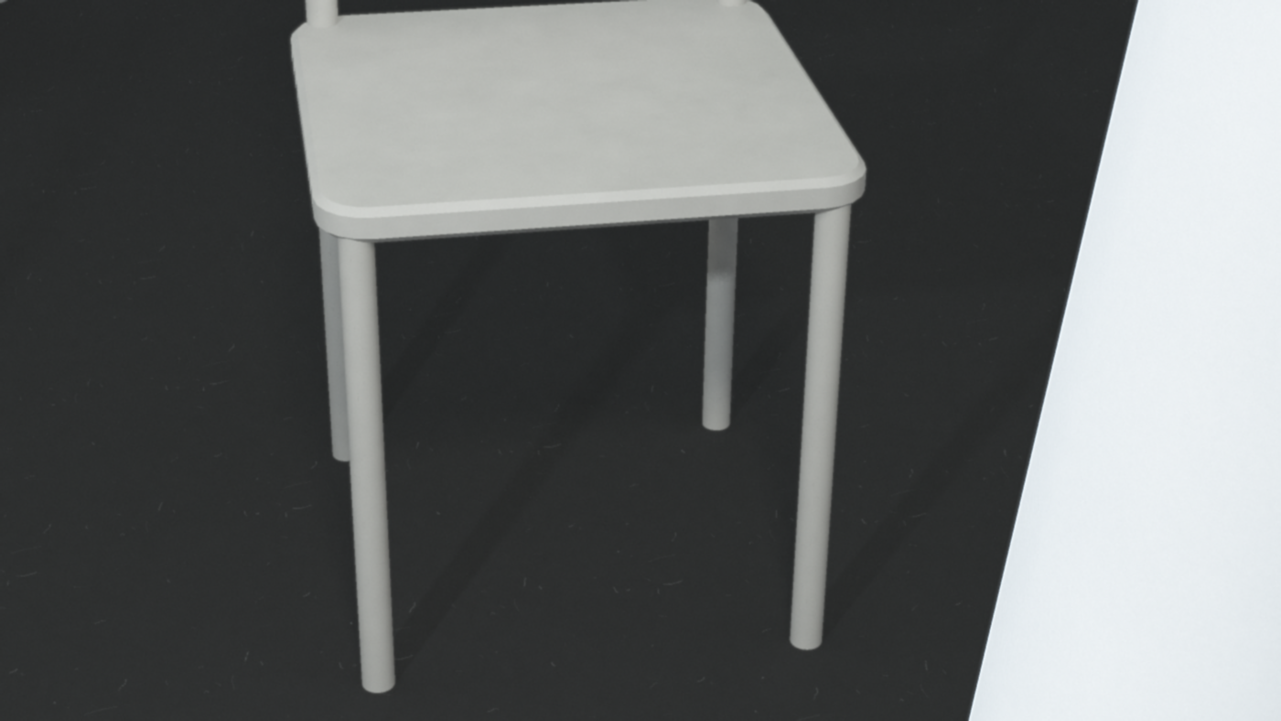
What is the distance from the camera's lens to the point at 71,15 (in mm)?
3337

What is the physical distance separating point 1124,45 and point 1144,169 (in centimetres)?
318.3

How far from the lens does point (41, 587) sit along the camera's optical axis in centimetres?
207.8

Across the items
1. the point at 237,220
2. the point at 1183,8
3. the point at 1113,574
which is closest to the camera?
the point at 1183,8

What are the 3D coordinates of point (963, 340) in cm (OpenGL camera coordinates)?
(35.8, 2.2, -251.3)

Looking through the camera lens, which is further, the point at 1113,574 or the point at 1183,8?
the point at 1113,574

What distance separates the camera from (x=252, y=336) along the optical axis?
2.498 metres

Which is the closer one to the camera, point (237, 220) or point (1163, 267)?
point (1163, 267)

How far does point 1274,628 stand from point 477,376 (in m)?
2.222

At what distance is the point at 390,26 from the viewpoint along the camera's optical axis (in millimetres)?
2055

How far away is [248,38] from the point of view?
10.714 feet

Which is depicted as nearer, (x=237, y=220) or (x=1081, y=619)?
(x=1081, y=619)

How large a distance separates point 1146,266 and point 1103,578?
1.34 inches

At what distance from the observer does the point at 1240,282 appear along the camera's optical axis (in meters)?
0.205

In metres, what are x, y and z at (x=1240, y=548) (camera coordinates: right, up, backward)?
(0.057, -0.018, -0.216)

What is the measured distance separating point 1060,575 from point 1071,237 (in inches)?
100.67

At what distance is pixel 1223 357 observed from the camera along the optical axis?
20.9 cm

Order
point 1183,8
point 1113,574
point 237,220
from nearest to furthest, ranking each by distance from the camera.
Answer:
point 1183,8 → point 1113,574 → point 237,220

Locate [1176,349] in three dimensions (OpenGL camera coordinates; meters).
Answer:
(0.050, 0.001, -0.213)

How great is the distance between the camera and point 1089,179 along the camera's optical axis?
9.478 ft

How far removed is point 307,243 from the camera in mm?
2697

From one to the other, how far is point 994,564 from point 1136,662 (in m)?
1.933

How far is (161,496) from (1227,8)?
82.19 inches
